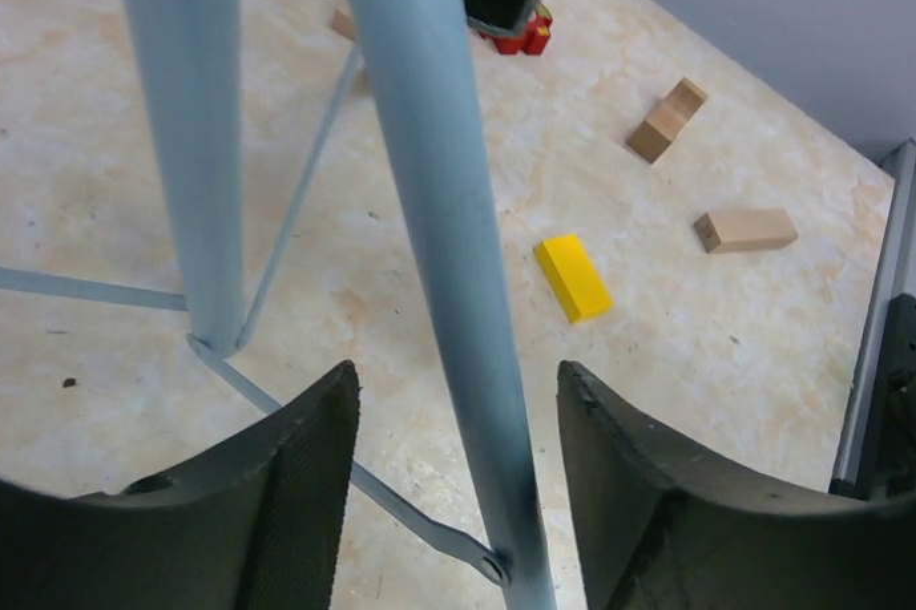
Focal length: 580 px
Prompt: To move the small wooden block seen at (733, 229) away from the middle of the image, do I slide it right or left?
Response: right

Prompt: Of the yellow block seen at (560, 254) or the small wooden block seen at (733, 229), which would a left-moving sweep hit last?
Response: the yellow block

